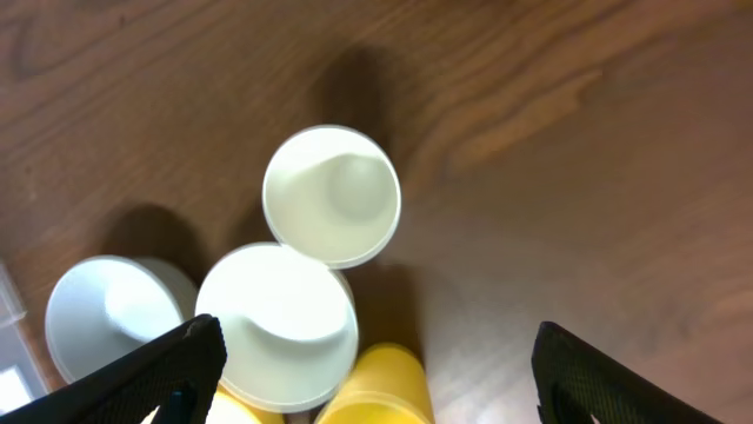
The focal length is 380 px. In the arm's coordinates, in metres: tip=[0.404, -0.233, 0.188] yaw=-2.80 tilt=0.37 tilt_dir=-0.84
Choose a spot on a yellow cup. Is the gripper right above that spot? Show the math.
Yellow cup: at (382, 395)
Where the gripper would land: (412, 235)
Offset right in the image: about -0.011 m
Offset up in the image: about -0.083 m
Image right, in the arm's axes = (cos(yaw), sin(yaw)) = (cos(-2.80), sin(-2.80)) = (-0.942, -0.335)
Image up, in the arm's axes = (-sin(yaw), cos(yaw)) = (0.335, -0.942)
Move = offset right * image right + offset up * image up = -0.011 * (-0.942, -0.335) + (-0.083) * (0.335, -0.942) = (-0.017, 0.082) m
Goal = tip + move = (0.404, -0.233) + (-0.017, 0.082) = (0.387, -0.151) m
Distance to move = sqrt((-0.017)^2 + 0.082^2) = 0.084 m
Lined up (within 0.02 m)? 0.084 >= 0.02, so no
